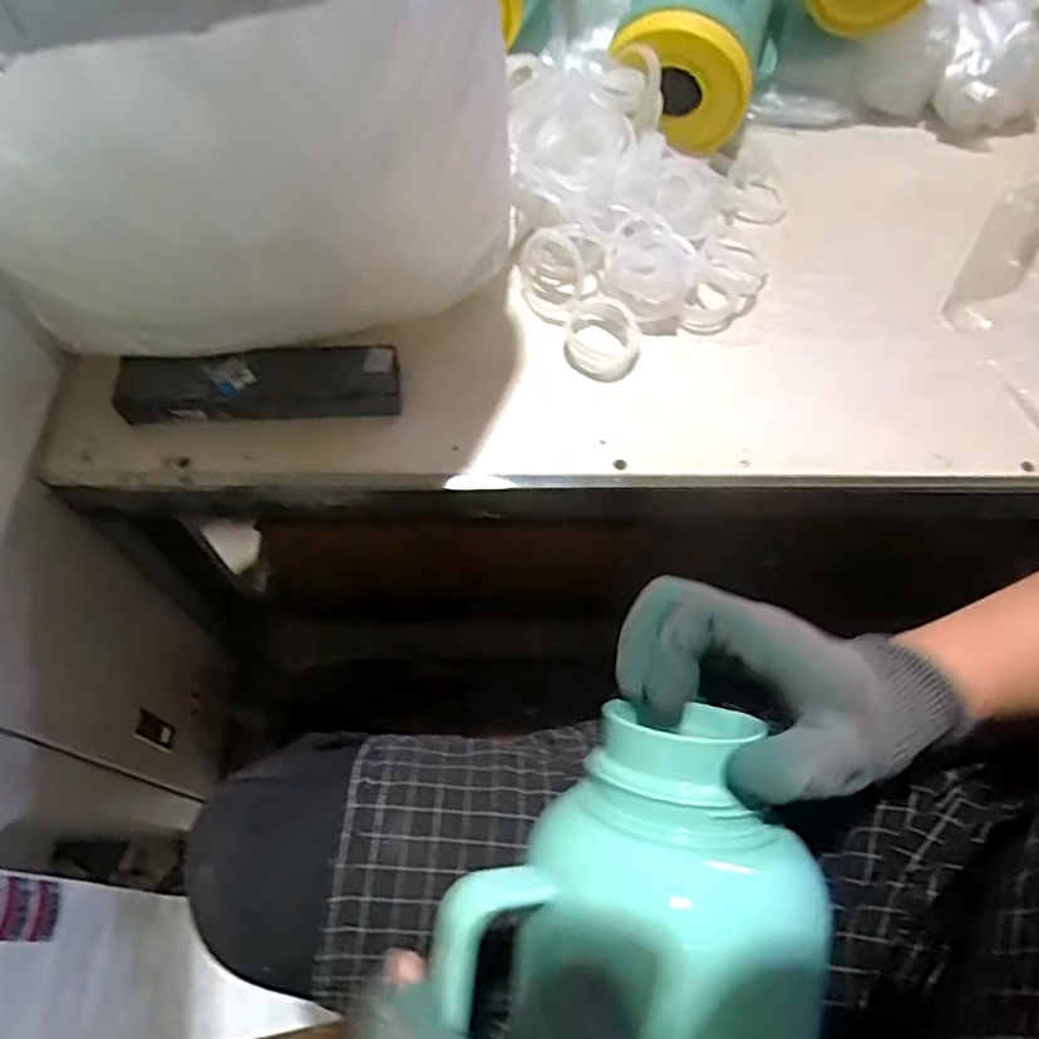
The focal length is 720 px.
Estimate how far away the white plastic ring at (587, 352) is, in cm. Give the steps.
Opposite edges: (602, 295), (602, 382)
Physical span ≈ 7.2 cm
Span in the image = 382 - 295 = 87 px
Distance = focal length · physical span / span in the image = 720 · 7.2 / 87 = 59.6 cm
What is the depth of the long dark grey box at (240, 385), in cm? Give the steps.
Opposite edges: (112, 393), (401, 381)
Physical span ≈ 21.7 cm
Span in the image = √((401 - 112)² + (393 - 381)²) = 289 px
Distance = focal length · physical span / span in the image = 720 · 21.7 / 289 = 54.1 cm
